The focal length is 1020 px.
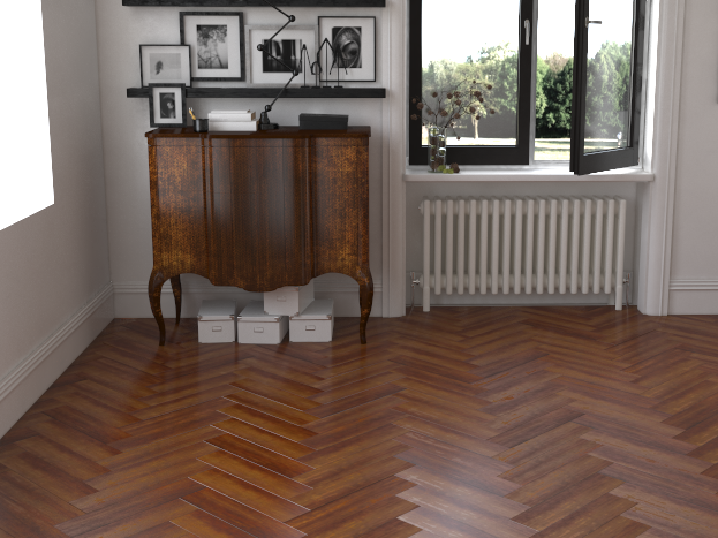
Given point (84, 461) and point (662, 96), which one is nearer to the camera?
point (84, 461)

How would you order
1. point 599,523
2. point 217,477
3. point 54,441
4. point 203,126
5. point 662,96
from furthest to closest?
point 662,96, point 203,126, point 54,441, point 217,477, point 599,523

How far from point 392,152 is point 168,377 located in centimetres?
195

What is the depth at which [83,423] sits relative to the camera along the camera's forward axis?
468 centimetres

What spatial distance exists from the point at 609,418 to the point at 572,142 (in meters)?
1.93

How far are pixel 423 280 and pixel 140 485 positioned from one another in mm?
2932

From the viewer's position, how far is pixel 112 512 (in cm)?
379

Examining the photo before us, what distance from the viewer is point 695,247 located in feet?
20.8

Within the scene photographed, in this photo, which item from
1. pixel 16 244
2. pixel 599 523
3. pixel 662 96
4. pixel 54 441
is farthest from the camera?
pixel 662 96

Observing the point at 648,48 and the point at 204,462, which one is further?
the point at 648,48

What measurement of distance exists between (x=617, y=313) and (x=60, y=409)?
3.46 metres

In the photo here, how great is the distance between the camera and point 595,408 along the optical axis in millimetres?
4781

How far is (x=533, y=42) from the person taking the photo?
6356mm

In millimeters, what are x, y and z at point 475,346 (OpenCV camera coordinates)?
(664, 439, 5801)

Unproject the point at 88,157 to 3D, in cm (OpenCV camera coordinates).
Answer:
(-155, -64, 594)

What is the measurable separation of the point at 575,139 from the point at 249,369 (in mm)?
2306

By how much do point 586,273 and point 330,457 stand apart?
286 cm

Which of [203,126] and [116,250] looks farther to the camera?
[116,250]

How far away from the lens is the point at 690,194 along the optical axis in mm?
6284

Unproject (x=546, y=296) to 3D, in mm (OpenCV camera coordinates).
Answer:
(1258, 185, 6796)

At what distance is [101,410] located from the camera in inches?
191

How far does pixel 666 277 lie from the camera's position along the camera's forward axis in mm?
6370

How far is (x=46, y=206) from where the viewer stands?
520 cm
